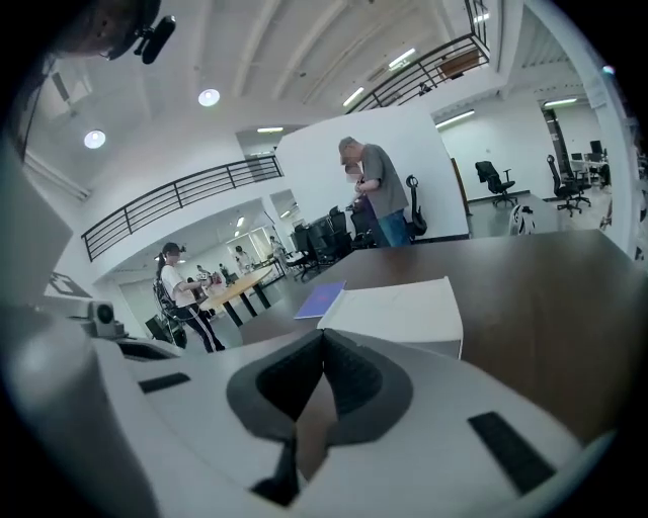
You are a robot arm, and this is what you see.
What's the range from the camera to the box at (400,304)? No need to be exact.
0.26 metres.
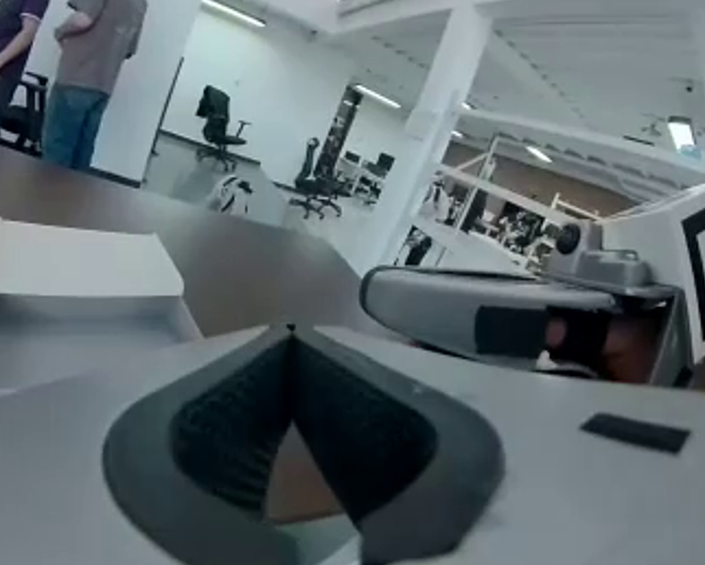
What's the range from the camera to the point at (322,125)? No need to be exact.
5.46 metres.
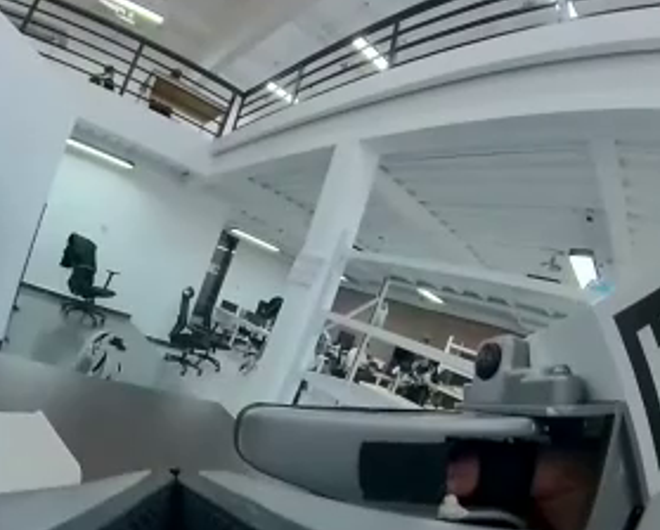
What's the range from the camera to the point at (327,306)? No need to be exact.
2.64 metres.
